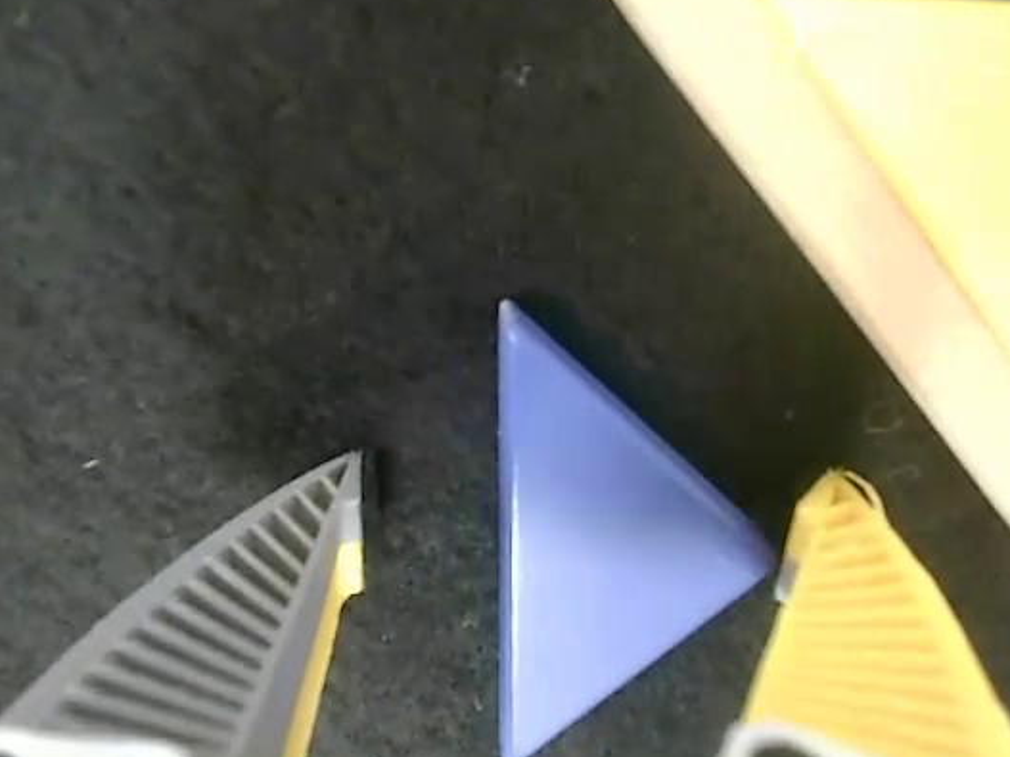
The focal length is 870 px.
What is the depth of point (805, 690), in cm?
8.2
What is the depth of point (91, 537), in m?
0.111
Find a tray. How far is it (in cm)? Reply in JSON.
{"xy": [813, 200], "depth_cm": 8.9}
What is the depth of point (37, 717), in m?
0.078
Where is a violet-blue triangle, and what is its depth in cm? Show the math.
Pixel: (598, 537)
Edges: (500, 533), (756, 532)
Size in pixels = √((756 − 500)² + (533 − 532)²) = 256 px
True size ≈ 3.1 cm
Depth = focal length × true size ÷ size in pixels = 870 × 3.1 ÷ 256 = 10.5 cm
